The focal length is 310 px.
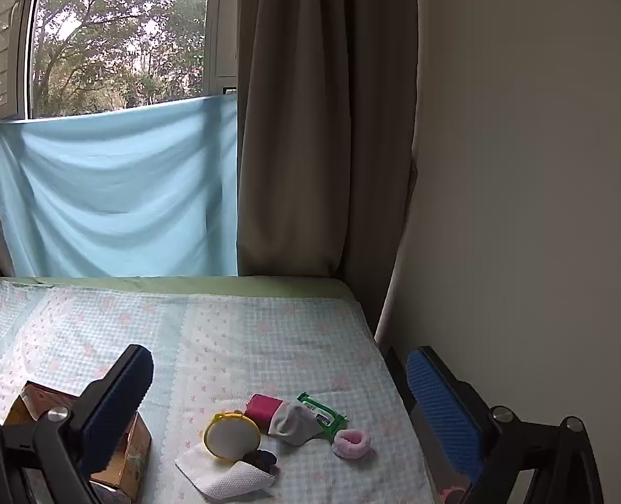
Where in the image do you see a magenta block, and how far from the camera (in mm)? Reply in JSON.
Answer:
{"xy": [263, 406], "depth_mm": 573}

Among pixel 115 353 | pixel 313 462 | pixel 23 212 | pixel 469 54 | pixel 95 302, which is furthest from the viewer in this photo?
pixel 23 212

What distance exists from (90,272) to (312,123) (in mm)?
1184

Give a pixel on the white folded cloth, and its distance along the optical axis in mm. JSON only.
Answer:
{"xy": [223, 472], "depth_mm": 453}

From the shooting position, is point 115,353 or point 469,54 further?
point 115,353

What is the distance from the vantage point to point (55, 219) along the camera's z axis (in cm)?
99.8

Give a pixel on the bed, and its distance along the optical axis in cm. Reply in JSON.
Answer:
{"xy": [277, 335], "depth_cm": 81.3}

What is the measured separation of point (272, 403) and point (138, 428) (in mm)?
285

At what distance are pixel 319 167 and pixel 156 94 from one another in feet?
2.275

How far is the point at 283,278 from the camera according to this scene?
42.10 inches

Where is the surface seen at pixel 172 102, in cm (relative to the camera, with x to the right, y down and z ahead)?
(-49.5, -56.3, 94.5)

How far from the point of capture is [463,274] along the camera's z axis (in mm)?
700

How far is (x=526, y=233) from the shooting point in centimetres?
49.6

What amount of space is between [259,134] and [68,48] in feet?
3.201

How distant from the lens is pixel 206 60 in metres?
0.903

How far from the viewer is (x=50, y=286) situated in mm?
830

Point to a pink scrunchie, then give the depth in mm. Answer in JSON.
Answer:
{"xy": [352, 443], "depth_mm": 515}

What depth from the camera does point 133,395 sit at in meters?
0.080

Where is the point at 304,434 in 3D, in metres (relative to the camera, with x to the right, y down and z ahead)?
(-0.003, 0.371, 0.541)

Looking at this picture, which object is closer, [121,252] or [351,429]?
[351,429]

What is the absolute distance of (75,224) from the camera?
103.3 cm

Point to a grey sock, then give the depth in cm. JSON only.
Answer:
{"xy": [294, 422], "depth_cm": 54.0}

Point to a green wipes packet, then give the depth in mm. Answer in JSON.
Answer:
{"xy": [322, 412], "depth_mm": 566}
